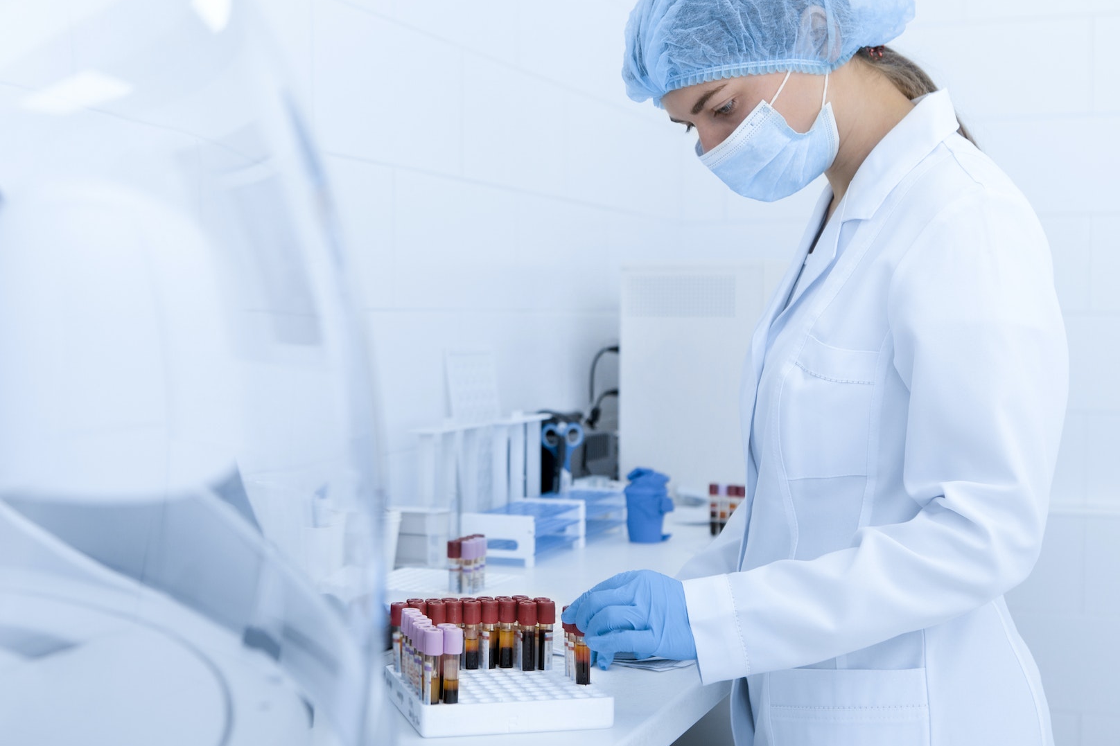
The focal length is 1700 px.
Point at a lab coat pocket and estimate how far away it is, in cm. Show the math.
Pixel: (827, 411)
Edges: (818, 476), (836, 348)
Size in pixels = √((836 - 818)² + (476 - 348)²) = 129 px
True size ≈ 12.8 cm
Distance from the camera = focal length · true size / size in pixels = 1700 · 12.8 / 129 = 168.7 cm
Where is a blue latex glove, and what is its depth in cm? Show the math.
Pixel: (633, 618)
Edges: (561, 614), (690, 622)
Size in pixels = √((690 - 561)² + (622 - 614)²) = 129 px
True size ≈ 12.4 cm
Distance from the camera = focal length · true size / size in pixels = 1700 · 12.4 / 129 = 163.4 cm
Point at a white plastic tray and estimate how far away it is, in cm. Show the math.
Pixel: (506, 704)
Edges: (395, 704), (611, 704)
Size in pixels = 611 - 395 = 216 px
True size ≈ 20.1 cm
Distance from the camera = focal length · true size / size in pixels = 1700 · 20.1 / 216 = 158.2 cm
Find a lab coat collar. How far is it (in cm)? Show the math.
Pixel: (898, 155)
Edges: (841, 219), (949, 97)
Size in pixels = √((949 - 841)² + (219 - 97)²) = 163 px
True size ≈ 16.6 cm
Distance from the camera = focal length · true size / size in pixels = 1700 · 16.6 / 163 = 173.1 cm
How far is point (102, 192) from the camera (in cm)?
94.0
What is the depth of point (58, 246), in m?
0.927
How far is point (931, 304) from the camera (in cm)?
157.1
